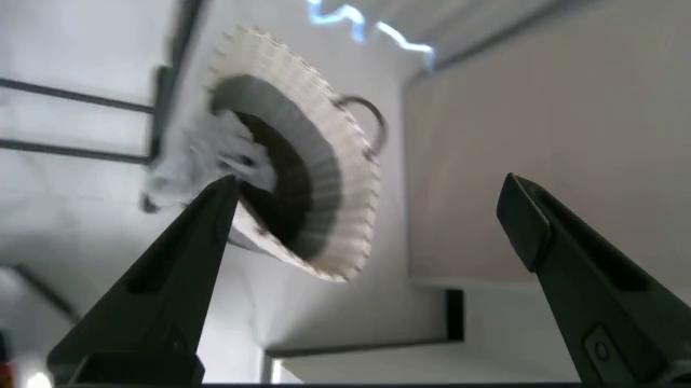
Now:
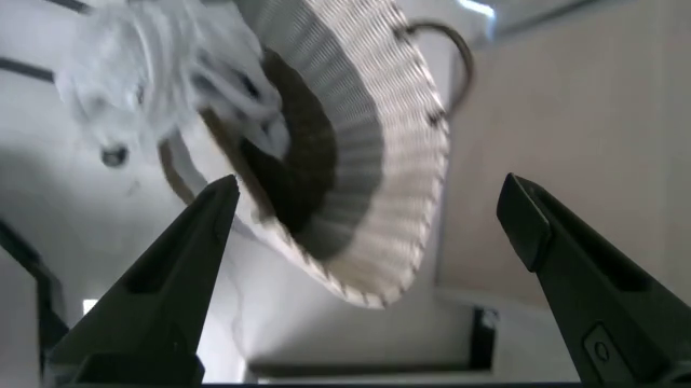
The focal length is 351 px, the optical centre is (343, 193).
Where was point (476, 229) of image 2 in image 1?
[434, 226]
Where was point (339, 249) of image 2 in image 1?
[317, 250]
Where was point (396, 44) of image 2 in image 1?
[336, 111]
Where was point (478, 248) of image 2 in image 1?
[437, 241]
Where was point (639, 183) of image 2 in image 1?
[538, 176]
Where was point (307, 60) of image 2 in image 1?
[280, 120]
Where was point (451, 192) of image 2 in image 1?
[413, 199]
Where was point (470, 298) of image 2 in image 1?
[435, 281]
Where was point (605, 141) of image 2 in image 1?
[513, 147]
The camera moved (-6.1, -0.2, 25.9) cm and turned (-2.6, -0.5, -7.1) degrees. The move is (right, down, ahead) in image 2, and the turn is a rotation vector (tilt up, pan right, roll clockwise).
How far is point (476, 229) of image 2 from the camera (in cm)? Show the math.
Match in image 1: (434, 226)
Lens distortion: small
Corrected for the turn = (434, 226) rotated by (2.6, 0.5, 7.1) degrees = (433, 221)
Shift in x = 433 - 476 = -43 px
Pixels from centre = 433 - 343 = 90 px
Depth = (focal length × move right - pixels from centre × move ahead) / shift = (351 × (-6.1) - 90 × 25.9) / (-43) = (-2141.1 - 2331) / (-43) = -4472.1 / (-43) = 104.0 cm
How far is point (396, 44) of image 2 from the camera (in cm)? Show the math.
Match in image 1: (336, 111)
Lens distortion: small
Corrected for the turn = (336, 111) rotated by (2.6, 0.5, 7.1) degrees = (350, 94)
Shift in y = 94 - 44 = 50 px
Pixels from centre = 94 - 193 = -99 px
Depth = (focal length × move down - pixels from centre × move ahead) / shift = (351 × (-0.2) - (-99) × 25.9) / 50 = (-70.2 - (-2564.1)) / 50 = 2493.9 / 50 = 49.9 cm
